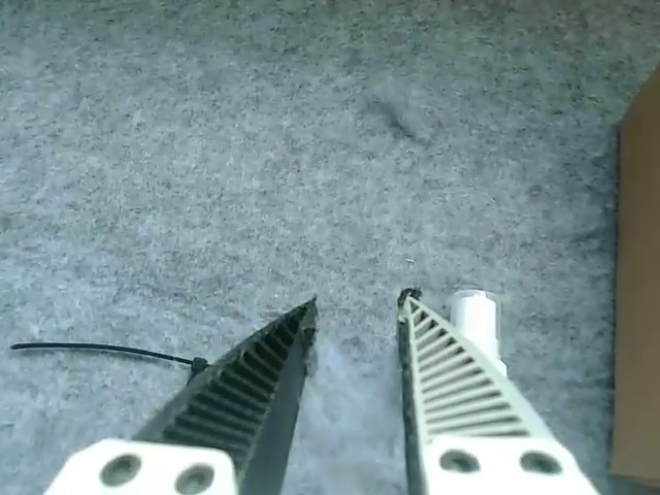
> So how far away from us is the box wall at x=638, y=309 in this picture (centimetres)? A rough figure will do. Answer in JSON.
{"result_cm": 16}
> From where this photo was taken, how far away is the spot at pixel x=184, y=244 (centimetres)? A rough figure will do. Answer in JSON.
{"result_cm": 20}
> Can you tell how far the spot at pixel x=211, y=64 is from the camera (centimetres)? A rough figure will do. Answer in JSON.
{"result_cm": 24}
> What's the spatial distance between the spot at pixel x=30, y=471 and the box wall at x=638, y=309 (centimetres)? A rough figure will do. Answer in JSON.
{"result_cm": 22}
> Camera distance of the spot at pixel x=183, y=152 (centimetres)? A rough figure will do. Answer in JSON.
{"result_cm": 22}
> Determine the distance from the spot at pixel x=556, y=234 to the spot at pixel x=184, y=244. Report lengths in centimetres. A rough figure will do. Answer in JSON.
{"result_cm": 16}
